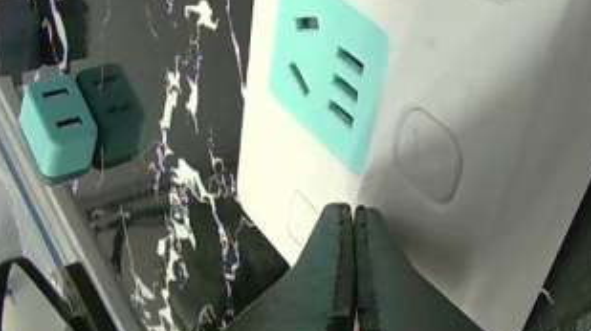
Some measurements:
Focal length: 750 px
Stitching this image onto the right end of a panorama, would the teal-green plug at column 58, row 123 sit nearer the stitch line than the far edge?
Yes
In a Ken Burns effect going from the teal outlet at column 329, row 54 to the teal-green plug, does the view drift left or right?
Left
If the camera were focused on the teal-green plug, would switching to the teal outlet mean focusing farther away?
No
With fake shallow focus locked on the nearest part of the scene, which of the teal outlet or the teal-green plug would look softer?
The teal-green plug
